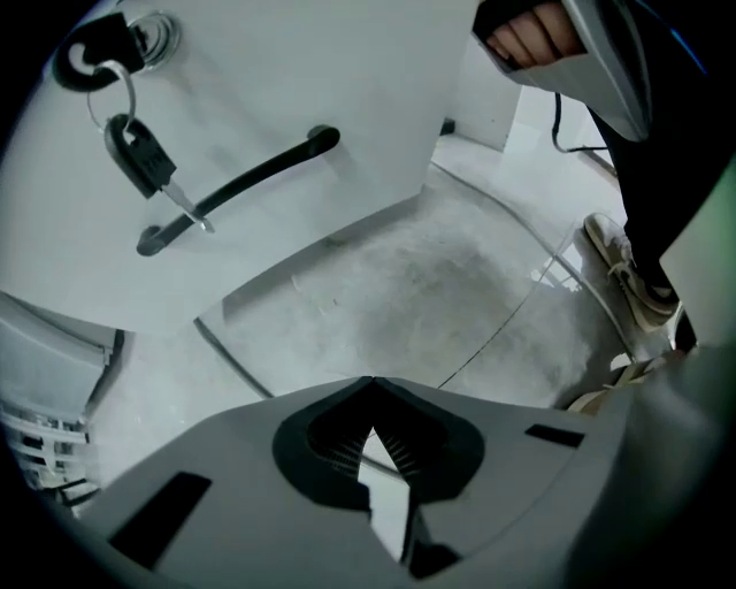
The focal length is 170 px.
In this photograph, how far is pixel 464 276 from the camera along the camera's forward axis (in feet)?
0.603

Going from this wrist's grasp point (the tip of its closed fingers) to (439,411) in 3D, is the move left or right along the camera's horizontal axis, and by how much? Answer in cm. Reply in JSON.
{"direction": "right", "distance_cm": 1.9}

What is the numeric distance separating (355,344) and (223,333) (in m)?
0.165

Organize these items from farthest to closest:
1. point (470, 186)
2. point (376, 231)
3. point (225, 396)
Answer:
1. point (470, 186)
2. point (376, 231)
3. point (225, 396)

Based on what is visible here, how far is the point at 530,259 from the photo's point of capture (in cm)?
18.9

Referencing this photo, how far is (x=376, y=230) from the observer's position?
0.739 ft

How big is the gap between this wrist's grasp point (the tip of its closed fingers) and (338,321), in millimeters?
77

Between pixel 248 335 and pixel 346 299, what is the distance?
0.389ft

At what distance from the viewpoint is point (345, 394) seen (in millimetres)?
83

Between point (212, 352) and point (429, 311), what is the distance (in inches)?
10.05

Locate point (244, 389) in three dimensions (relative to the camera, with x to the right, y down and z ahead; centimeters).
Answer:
(-12.9, 9.9, 14.2)

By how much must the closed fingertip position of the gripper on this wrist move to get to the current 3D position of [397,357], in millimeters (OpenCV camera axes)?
(17, 4, 41)

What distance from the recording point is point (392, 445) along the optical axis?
0.257 ft

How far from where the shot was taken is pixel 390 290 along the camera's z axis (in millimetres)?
183

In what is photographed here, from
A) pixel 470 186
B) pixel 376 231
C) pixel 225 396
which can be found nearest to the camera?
pixel 225 396

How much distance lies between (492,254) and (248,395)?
324mm

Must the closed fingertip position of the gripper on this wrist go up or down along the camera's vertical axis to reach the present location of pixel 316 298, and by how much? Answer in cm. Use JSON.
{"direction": "up", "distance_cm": 4.8}

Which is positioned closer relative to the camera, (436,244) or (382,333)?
(382,333)

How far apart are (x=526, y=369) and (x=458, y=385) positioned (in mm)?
78

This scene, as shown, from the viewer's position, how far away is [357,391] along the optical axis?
89 millimetres

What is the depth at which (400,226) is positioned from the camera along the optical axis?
0.742 feet

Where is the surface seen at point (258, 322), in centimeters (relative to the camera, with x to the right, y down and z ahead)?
(-12.6, 3.3, 17.5)

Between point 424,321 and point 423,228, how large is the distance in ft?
0.429

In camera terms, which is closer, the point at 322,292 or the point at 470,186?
the point at 322,292

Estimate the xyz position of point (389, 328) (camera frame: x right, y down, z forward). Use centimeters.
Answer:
(1.8, 3.4, 16.4)

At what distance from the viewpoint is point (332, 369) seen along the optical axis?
0.150 m
